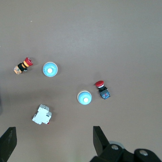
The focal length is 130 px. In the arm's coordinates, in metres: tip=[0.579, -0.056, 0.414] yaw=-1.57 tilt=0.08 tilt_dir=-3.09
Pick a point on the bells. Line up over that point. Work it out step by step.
Bells: pixel (50, 69)
Spot straight below the gripper: (59, 76)
Gap right in the picture ~ -0.035 m
Gap up in the picture ~ 0.035 m
Picture right, in the arm's axes = (cos(yaw), sin(yaw)) = (cos(-1.57), sin(-1.57)) = (0.001, -1.000)
Picture up, in the arm's axes = (-sin(yaw), cos(yaw)) = (1.000, 0.001)
Move = gap right * picture right + gap up * picture up = -0.035 * (0.001, -1.000) + 0.035 * (1.000, 0.001) = (0.035, 0.035) m
New position = tip + move = (0.579, -0.056) + (0.035, 0.035) = (0.614, -0.021) m
Length of the move = sqrt(0.035**2 + 0.035**2) = 0.049 m
Lined up already (within 0.02 m)? 0.049 >= 0.02, so no
